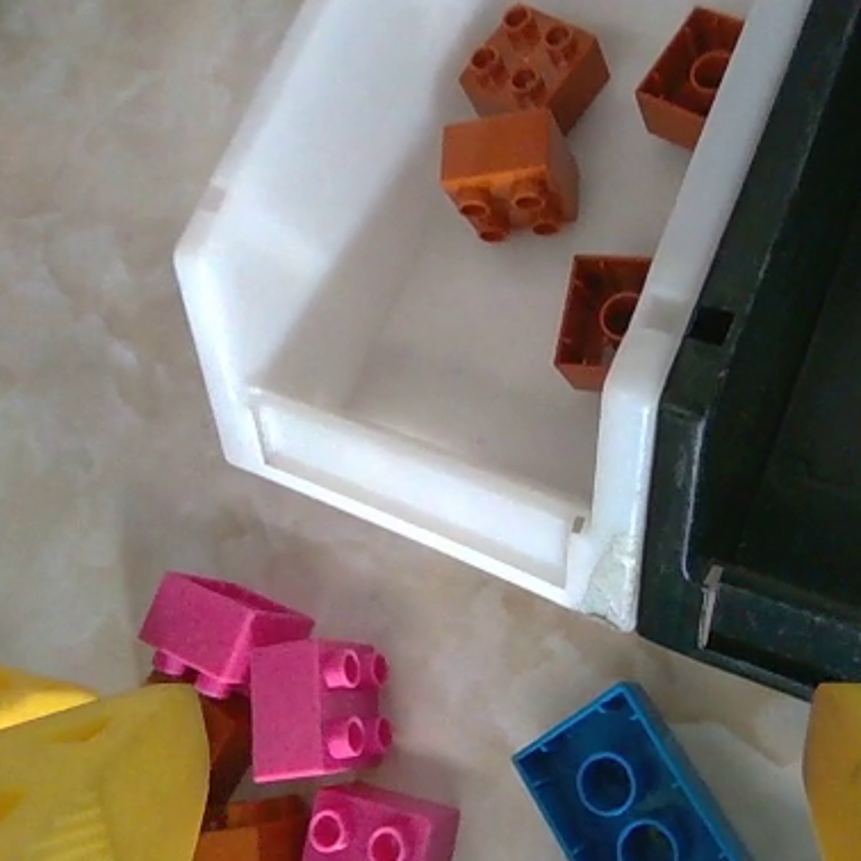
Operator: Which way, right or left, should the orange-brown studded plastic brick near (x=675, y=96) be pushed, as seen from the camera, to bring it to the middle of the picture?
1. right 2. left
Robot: 2
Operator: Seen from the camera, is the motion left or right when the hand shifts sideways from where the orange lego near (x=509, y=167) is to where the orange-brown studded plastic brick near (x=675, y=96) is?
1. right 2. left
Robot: 1
